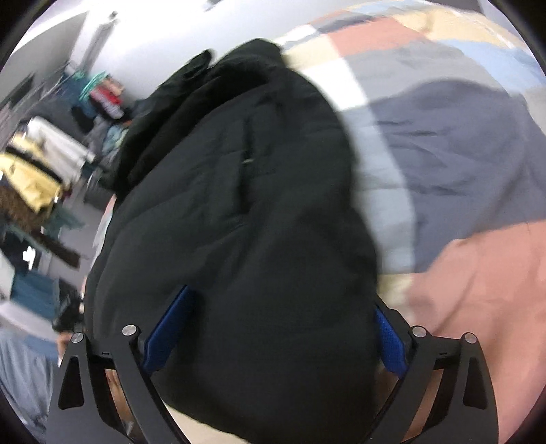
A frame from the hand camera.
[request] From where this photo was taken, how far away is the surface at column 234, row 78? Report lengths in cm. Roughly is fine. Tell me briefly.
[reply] The camera is 23 centimetres from the surface at column 234, row 78.
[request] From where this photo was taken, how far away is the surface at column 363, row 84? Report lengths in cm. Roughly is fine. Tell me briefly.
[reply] The camera is 17 centimetres from the surface at column 363, row 84.
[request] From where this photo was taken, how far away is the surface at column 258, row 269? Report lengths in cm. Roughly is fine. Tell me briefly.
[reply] The camera is 10 centimetres from the surface at column 258, row 269.
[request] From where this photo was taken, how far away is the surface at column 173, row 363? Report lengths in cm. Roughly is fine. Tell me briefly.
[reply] The camera is 8 centimetres from the surface at column 173, row 363.
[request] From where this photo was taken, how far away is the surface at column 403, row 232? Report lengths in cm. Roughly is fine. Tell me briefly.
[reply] The camera is 10 centimetres from the surface at column 403, row 232.
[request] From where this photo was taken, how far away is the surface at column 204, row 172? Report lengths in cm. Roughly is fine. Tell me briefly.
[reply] The camera is 17 centimetres from the surface at column 204, row 172.
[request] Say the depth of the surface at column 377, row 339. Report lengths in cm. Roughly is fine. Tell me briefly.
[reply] About 8 centimetres from the camera.
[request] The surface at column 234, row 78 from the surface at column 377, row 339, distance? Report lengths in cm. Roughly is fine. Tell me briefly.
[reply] Roughly 31 centimetres.
